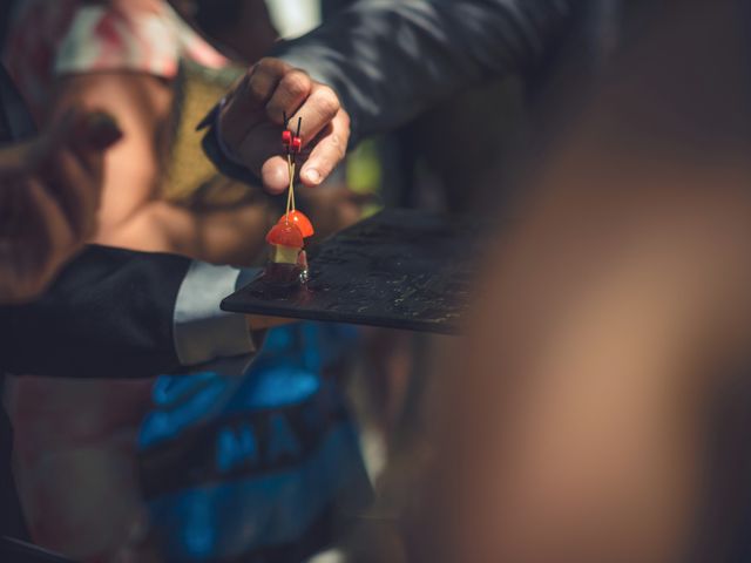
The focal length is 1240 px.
I'd like to know the distance between the white shirt cuff at column 208, row 317 and the dark slate serving board at column 381, row 276.
Options: 101 millimeters | 146 millimeters
Answer: 146 millimeters
how about the white shirt cuff, is it farther than 620 millimeters from the camera
Options: No | Yes
Answer: Yes
I'd like to know how much farther the surface at column 231, row 0 is than the food appetizer on skewer at column 289, row 228 from where the camera is.
Options: 113 millimeters | 358 millimeters | 243 millimeters | 166 millimeters
Answer: 358 millimeters
closest to cam between the dark slate serving board and the surface at column 645, row 104?
Options: the surface at column 645, row 104 | the dark slate serving board
Answer: the surface at column 645, row 104
how far away is the surface at column 55, row 319 from the camera in this shot
Options: 1823 millimeters | 621 millimeters | 889 millimeters | 1273 millimeters
Answer: 889 millimeters
What distance is there between the food appetizer on skewer at column 289, row 228 and the surface at column 55, row 319?
Options: 117 millimeters | 781 millimeters | 414 millimeters | 220 millimeters
Answer: 220 millimeters
Estimate the true distance between the surface at column 695, row 233 and the surface at column 645, row 104.
Options: 65 millimeters | 225 millimeters | 421 millimeters | 121 millimeters
Answer: 65 millimeters
